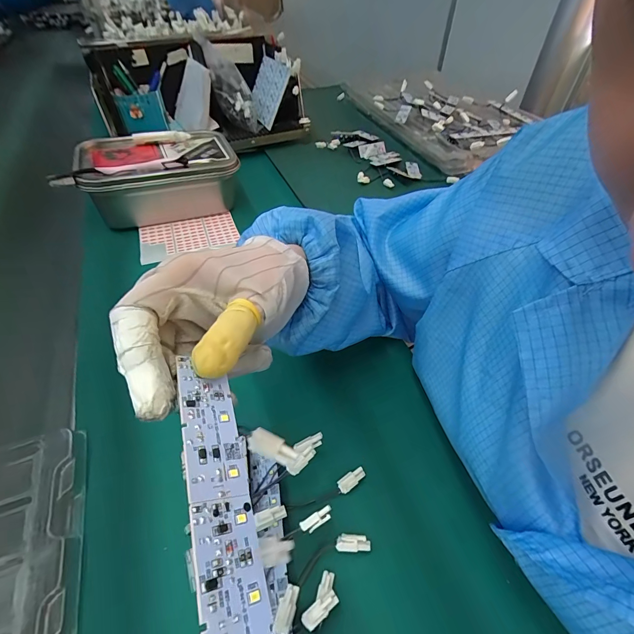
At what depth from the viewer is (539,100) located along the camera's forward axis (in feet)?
4.446

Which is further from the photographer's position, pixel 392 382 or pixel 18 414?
pixel 18 414

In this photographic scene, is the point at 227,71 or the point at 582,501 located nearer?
the point at 582,501

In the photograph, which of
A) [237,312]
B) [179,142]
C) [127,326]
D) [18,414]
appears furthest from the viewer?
[18,414]

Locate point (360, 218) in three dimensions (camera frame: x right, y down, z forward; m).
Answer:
(0.049, -0.112, 0.391)

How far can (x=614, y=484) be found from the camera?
177mm

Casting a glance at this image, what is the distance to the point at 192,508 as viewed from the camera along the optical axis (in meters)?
0.121

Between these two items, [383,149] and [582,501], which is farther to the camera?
[383,149]

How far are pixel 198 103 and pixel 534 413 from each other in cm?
94.1

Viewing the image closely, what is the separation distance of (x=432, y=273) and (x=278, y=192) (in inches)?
16.63

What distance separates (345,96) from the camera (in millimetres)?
956

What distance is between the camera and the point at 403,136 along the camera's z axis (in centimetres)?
79.7

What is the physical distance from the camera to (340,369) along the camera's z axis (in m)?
0.388

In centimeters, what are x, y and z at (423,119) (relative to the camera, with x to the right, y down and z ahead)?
(24.1, -44.6, 77.9)

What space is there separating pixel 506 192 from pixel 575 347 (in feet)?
0.400

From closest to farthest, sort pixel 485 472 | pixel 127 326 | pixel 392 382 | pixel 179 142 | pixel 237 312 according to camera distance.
pixel 127 326
pixel 237 312
pixel 485 472
pixel 392 382
pixel 179 142

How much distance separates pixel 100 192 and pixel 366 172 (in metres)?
0.466

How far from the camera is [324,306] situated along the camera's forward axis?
0.853ft

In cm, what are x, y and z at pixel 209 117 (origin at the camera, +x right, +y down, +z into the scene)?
(-22.4, -41.7, 72.1)

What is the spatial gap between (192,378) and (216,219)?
0.502 metres

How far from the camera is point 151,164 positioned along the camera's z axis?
522 mm

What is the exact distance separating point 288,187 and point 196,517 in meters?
0.617

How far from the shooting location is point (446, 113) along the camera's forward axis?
80.9cm
